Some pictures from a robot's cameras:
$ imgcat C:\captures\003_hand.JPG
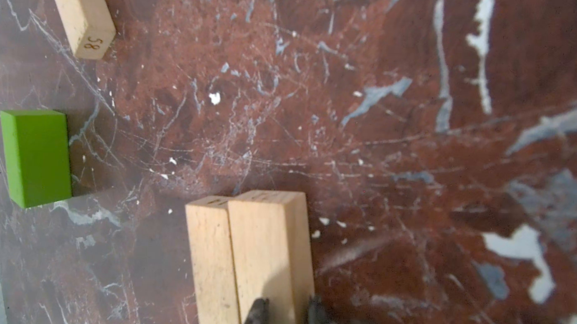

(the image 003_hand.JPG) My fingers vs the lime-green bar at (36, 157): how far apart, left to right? 0.169m to the left
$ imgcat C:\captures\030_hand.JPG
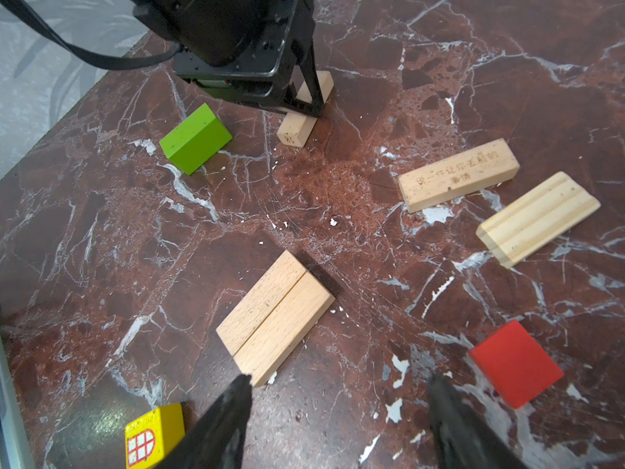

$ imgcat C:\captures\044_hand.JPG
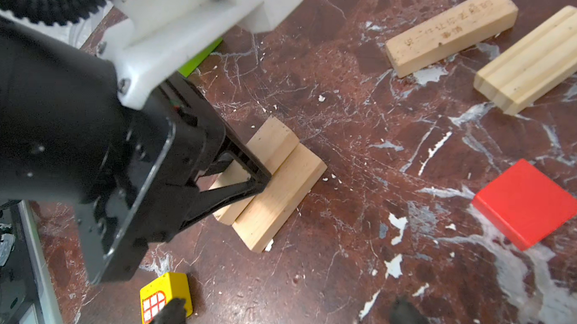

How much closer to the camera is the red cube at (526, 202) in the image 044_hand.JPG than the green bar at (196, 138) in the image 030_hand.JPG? 0.125m
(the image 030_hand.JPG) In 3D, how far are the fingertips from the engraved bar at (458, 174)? 0.155m
